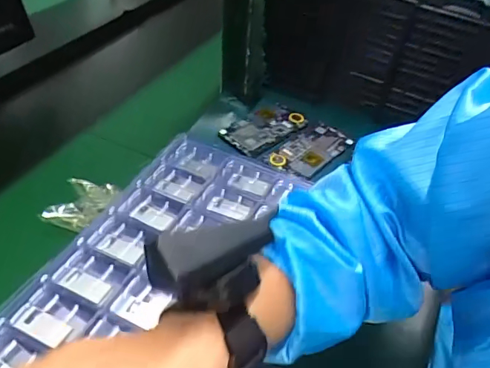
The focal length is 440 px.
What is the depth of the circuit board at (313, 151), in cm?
59.1
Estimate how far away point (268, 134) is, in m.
0.60
